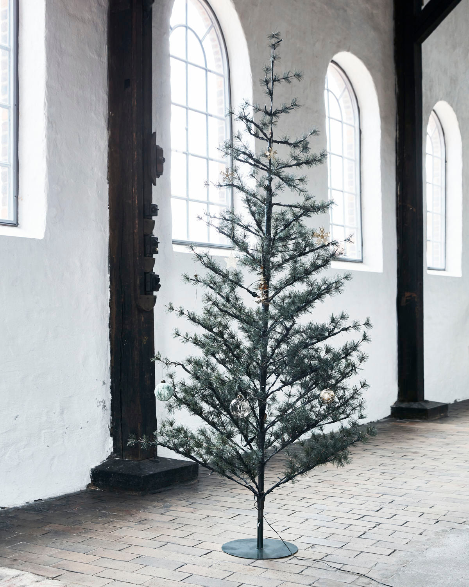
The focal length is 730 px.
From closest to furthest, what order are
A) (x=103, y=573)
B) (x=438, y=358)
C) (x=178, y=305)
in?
(x=103, y=573) → (x=178, y=305) → (x=438, y=358)

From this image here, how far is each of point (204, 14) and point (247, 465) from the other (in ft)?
13.7

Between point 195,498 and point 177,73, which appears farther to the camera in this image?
point 177,73

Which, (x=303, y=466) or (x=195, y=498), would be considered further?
(x=195, y=498)

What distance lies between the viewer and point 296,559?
10.5ft

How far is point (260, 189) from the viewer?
5.99 meters

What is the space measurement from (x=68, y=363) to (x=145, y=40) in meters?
2.13

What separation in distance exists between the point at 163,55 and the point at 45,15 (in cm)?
107

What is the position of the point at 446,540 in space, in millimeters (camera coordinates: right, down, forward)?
(995, 1156, 3436)

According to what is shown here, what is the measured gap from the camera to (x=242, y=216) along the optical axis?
133 inches

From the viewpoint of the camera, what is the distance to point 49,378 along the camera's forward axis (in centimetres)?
434

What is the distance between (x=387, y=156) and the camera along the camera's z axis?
7.96 m

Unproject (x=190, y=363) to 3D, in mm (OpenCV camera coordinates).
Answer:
(-197, 312, 3258)

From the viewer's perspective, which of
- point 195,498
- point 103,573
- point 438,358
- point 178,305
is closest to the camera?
point 103,573

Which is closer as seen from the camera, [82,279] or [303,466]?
[303,466]

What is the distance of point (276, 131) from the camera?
6266 mm

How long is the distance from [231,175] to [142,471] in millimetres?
2063

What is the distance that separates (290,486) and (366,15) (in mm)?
5190

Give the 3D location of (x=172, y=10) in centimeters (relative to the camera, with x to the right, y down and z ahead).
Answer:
(-48, -222, 576)

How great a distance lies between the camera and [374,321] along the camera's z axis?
7.57m

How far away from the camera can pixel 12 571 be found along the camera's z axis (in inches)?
119

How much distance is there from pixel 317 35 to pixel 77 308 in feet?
12.8

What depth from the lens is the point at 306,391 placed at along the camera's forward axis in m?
3.27
